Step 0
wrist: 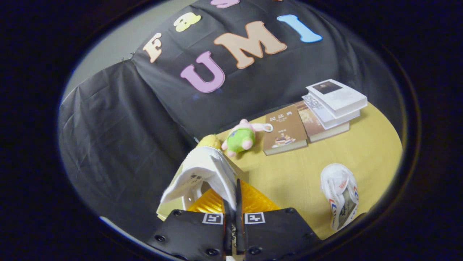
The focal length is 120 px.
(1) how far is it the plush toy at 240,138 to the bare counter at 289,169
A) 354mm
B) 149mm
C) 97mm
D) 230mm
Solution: D
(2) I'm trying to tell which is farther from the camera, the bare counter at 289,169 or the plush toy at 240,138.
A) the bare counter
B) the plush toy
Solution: B
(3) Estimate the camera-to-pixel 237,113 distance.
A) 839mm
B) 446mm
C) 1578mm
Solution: A
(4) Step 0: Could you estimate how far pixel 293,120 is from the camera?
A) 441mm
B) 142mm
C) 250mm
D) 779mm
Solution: A
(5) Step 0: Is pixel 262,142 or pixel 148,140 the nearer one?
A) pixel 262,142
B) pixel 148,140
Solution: A
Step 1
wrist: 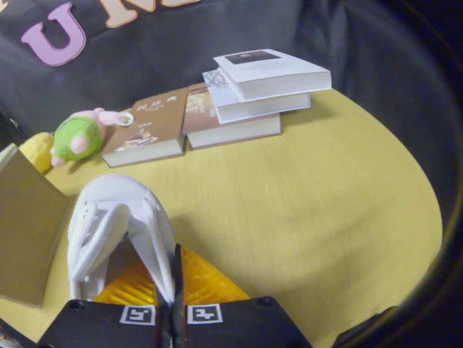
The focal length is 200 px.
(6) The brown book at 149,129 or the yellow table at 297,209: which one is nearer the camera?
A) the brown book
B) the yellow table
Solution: B
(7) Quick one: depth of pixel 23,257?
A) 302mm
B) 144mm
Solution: B
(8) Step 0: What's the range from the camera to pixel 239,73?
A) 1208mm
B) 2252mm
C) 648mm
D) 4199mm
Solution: C
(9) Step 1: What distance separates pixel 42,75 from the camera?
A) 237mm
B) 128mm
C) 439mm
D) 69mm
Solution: C
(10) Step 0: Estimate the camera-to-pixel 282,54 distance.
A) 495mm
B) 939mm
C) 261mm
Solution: A
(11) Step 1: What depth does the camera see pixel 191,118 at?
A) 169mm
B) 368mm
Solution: B
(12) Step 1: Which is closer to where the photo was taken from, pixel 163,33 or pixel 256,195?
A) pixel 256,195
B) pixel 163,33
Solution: A
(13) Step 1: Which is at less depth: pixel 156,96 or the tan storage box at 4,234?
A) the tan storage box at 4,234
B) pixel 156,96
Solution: A
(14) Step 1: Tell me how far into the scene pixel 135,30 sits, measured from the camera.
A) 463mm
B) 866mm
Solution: A
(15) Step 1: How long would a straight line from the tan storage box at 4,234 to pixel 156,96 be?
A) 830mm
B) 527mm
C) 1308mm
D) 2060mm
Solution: B
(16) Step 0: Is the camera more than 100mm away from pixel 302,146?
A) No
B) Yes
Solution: B
